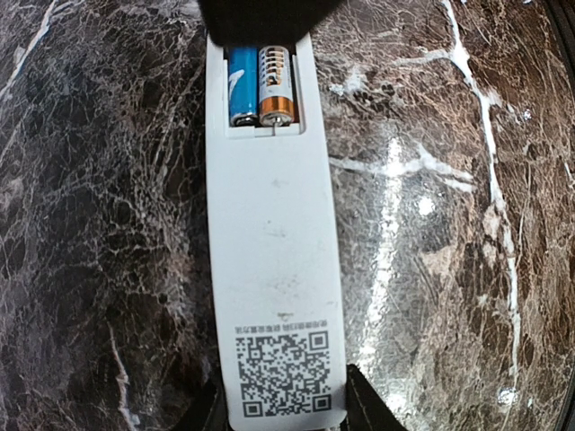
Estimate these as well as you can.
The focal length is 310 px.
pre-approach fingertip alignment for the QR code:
left: 0.1 cm, then up: 1.8 cm
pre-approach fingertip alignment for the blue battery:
left: 1.4 cm, then up: 9.0 cm
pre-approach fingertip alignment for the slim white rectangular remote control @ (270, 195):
left: 0.5 cm, then up: 5.8 cm
